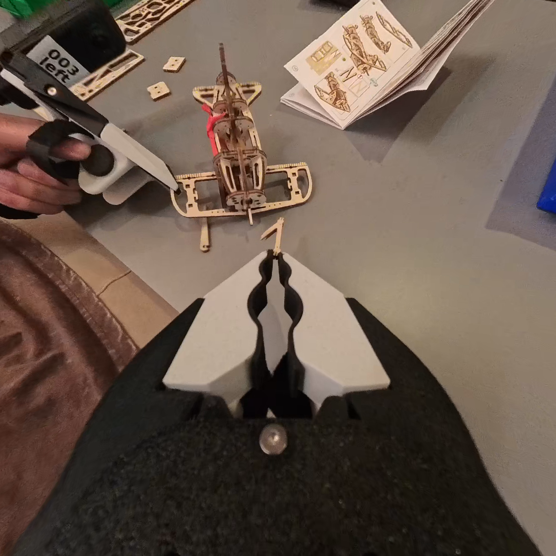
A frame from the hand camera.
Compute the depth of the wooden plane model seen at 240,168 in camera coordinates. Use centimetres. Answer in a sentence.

The range from the camera to the wooden plane model seen at 240,168 is 18.2 cm.

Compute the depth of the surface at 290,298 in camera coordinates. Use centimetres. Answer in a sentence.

The range from the camera to the surface at 290,298 is 10.3 cm.

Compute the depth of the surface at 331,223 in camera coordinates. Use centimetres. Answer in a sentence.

The range from the camera to the surface at 331,223 is 21.5 cm.

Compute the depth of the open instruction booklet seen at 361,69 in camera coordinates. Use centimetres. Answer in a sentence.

The range from the camera to the open instruction booklet seen at 361,69 is 26.7 cm.

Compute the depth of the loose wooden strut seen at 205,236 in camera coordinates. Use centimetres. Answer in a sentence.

The range from the camera to the loose wooden strut seen at 205,236 is 21.8 cm.

